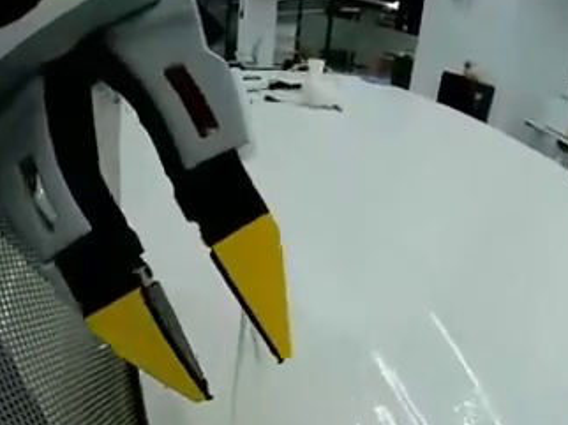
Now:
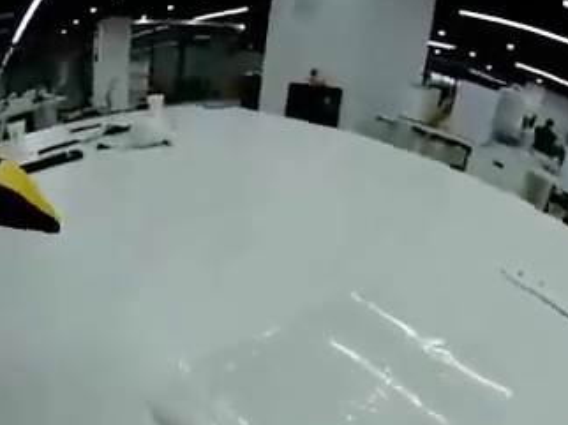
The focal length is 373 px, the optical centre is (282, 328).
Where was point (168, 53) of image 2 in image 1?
[315, 21]
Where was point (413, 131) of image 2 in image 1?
[558, 144]
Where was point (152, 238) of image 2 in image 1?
[340, 201]
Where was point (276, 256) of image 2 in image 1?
[460, 246]
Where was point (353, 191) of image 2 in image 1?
[518, 197]
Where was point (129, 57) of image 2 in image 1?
[276, 18]
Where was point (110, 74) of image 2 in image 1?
[256, 32]
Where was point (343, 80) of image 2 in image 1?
[496, 78]
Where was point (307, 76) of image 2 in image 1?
[461, 68]
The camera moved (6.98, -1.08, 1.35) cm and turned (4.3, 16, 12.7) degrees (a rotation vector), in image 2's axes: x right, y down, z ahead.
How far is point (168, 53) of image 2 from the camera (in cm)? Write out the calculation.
Match in image 1: (315, 21)
Lens distortion: too large to triangulate
Depth ≈ 436.6 cm
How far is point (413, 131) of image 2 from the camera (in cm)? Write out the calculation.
Match in image 1: (558, 144)
Lens distortion: too large to triangulate
Depth ≈ 269.3 cm
